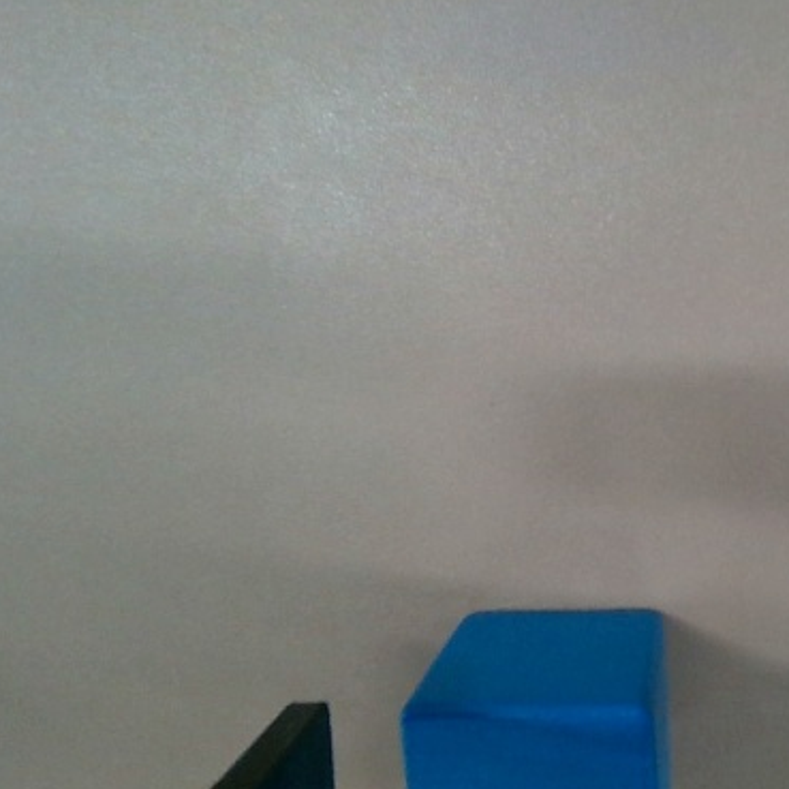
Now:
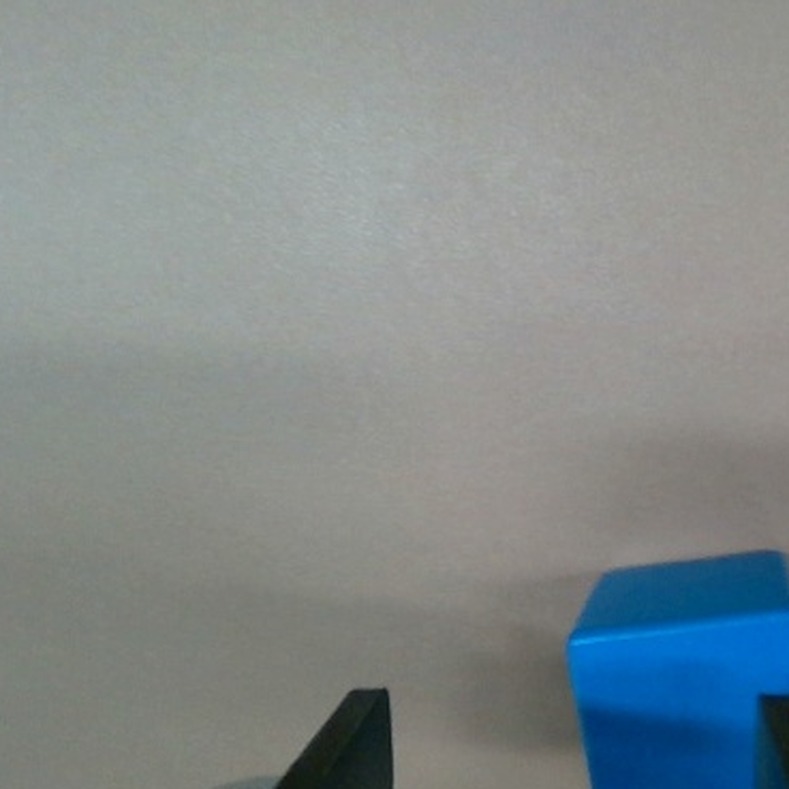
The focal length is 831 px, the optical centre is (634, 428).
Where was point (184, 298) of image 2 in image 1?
out of view
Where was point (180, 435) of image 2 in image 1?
out of view
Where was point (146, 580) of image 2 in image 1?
out of view
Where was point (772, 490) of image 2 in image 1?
[529, 550]
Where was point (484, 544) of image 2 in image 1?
[229, 592]
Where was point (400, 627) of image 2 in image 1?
[144, 674]
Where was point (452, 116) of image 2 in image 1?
[185, 130]
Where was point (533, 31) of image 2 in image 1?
[272, 39]
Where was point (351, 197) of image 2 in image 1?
[77, 214]
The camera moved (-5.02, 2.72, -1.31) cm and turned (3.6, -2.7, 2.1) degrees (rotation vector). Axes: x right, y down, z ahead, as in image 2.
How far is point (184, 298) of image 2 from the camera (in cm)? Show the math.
Match in image 1: out of view, so can't triangulate
Estimated depth ≈ 22.3 cm
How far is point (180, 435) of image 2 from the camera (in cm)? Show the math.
Match in image 1: out of view, so can't triangulate
Estimated depth ≈ 22.8 cm
